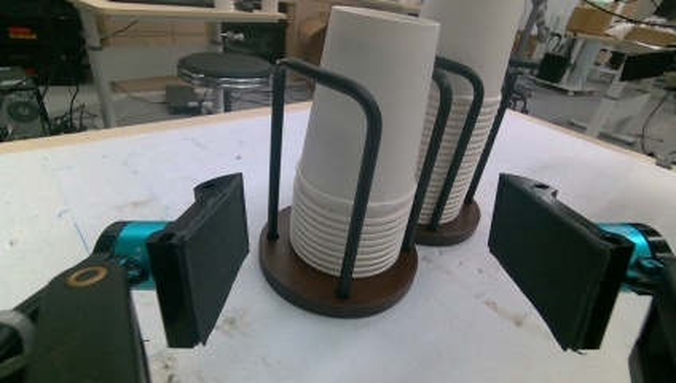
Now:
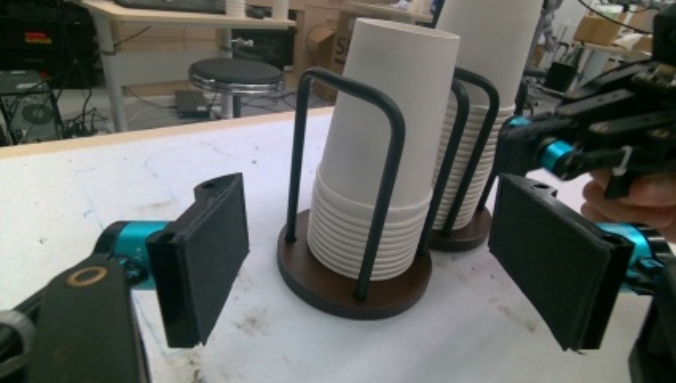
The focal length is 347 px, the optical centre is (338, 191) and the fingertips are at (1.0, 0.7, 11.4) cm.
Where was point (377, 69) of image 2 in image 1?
[354, 59]
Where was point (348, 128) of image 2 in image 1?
[326, 121]
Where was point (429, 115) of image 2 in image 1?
[410, 107]
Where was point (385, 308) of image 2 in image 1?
[368, 306]
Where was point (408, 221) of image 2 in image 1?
[392, 215]
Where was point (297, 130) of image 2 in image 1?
[274, 123]
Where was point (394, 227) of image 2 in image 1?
[378, 222]
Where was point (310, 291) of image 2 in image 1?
[291, 289]
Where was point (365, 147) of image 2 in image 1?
[343, 141]
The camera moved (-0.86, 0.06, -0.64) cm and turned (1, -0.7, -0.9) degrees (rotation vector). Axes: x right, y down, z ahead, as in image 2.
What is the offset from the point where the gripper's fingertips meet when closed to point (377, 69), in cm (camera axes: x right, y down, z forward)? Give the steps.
Same point in image 1: (354, 59)
Lens distortion: small
Without the rotation = (354, 59) rotated by (-1, 0.7, 0.9) degrees = (360, 66)
Disparity in x = 360 - 377 = -17 px
Pixels from centre = 360 - 338 = 22 px
Depth = (focal length × move right - pixels from centre × move ahead) / disparity = (347 × (-0.86) - 22 × (-0.64)) / (-17) = (-298.42 - (-14.08)) / (-17) = -284.34 / (-17) = 16.7 cm
Right of the camera = (x - centre x) × depth / focal length = (377 - 338) × 16.7 / 347 = 1.9 cm
Down from the camera = (y - centre y) × depth / focal length = (69 - 191) × 16.7 / 347 = -5.9 cm
Offset = (right, down, depth) - fingertips = (1.9, -5.9, 16.7) - (1.0, 0.7, 11.4) = (0.9, -6.6, 5.3) cm
Between the fingers? no
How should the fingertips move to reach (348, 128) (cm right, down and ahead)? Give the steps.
Same point in image 1: (326, 121)
Lens distortion: small
Without the rotation = (326, 121) rotated by (-1, 0.7, 0.9) degrees = (331, 127)
Disparity in x = 331 - 348 = -17 px
Pixels from centre = 331 - 338 = -7 px
Depth = (focal length × move right - pixels from centre × move ahead) / disparity = (347 × (-0.86) - (-7) × (-0.64)) / (-17) = (-298.42 - 4.48) / (-17) = -302.9 / (-17) = 17.8 cm
Right of the camera = (x - centre x) × depth / focal length = (348 - 338) × 17.8 / 347 = 0.5 cm
Down from the camera = (y - centre y) × depth / focal length = (128 - 191) × 17.8 / 347 = -3.2 cm
Offset = (right, down, depth) - fingertips = (0.5, -3.2, 17.8) - (1.0, 0.7, 11.4) = (-0.5, -3.9, 6.4) cm
Between the fingers? no
